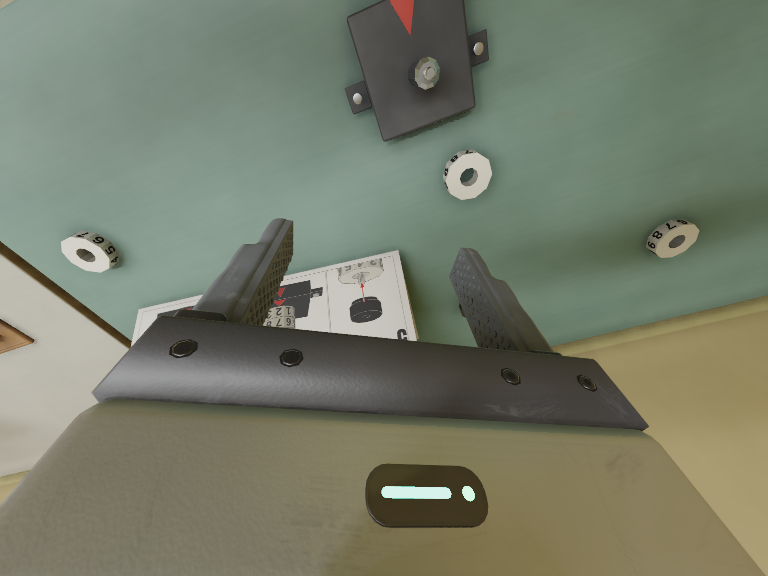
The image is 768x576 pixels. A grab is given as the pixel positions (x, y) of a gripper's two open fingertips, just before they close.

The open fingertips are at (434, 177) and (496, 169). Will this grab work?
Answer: Yes

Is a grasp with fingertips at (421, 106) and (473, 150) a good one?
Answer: No

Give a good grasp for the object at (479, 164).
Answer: [[443, 198], [489, 147]]

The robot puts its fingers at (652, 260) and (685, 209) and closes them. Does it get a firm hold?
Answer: Yes

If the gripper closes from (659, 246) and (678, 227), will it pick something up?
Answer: No

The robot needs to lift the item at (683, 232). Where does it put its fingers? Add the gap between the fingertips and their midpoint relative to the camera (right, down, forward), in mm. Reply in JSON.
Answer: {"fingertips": [[645, 257], [694, 213]], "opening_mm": 76, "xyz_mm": [415, -75, 406]}

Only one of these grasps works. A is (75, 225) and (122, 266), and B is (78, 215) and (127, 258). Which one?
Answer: A

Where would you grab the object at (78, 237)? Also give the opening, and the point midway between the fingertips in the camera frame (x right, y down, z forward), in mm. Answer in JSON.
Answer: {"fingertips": [[65, 227], [121, 270]], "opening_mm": 74, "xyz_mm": [-392, -51, 378]}

